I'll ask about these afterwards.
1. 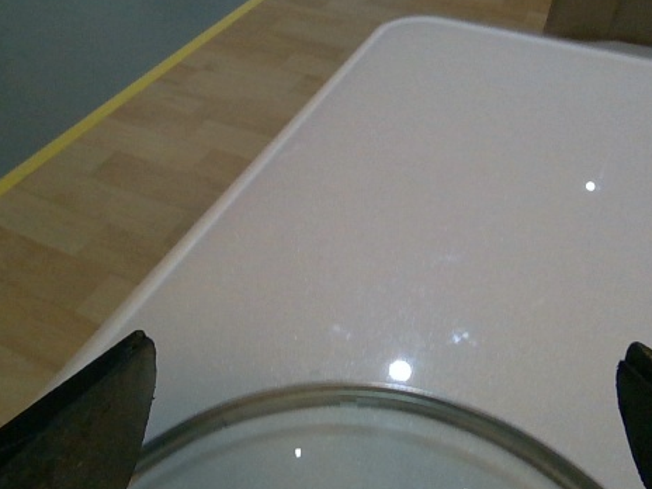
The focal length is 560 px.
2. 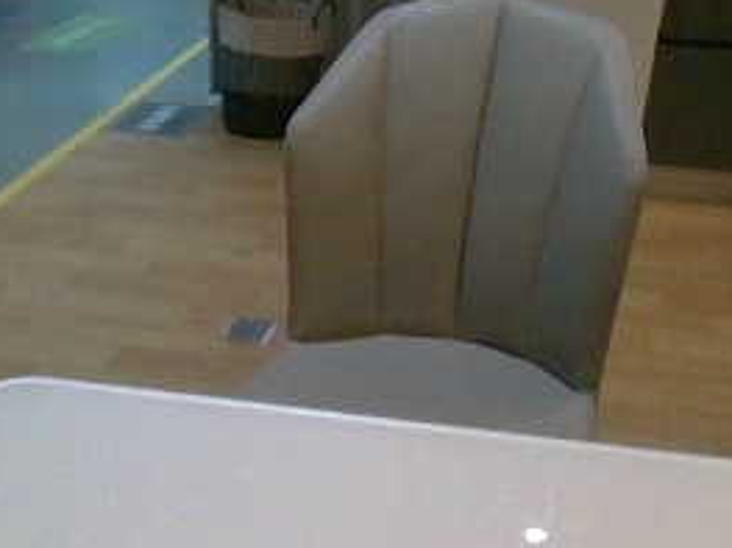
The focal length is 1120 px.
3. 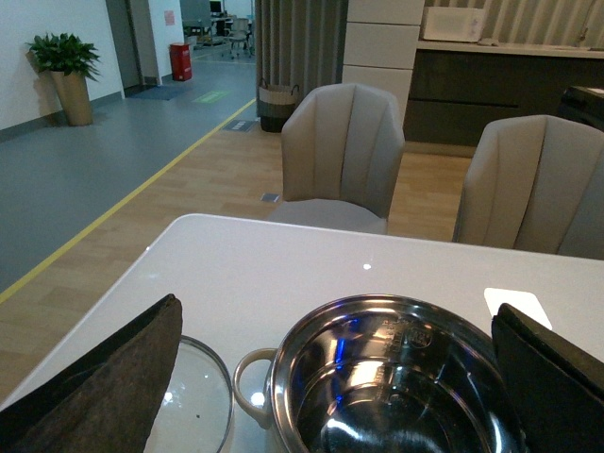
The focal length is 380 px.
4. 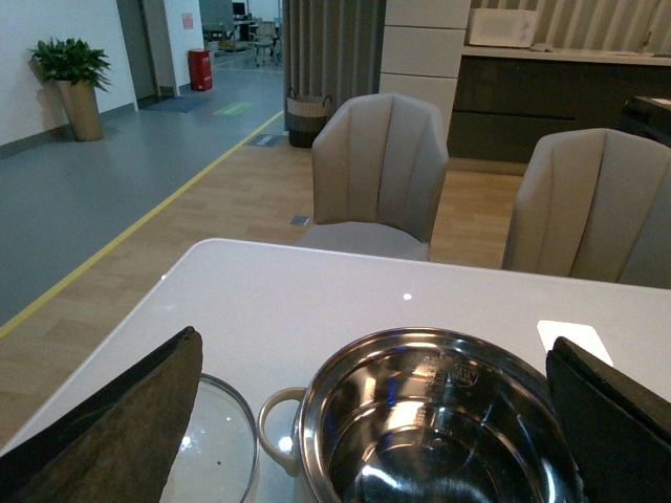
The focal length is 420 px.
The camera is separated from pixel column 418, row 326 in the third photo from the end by 5 feet.
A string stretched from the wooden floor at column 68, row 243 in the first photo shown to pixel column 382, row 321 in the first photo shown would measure 4 feet.
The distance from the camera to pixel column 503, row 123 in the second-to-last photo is 4 feet.
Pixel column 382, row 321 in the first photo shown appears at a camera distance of 1 foot.
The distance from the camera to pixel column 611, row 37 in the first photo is 4 feet.
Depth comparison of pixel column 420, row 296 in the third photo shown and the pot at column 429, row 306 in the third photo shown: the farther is pixel column 420, row 296 in the third photo shown.
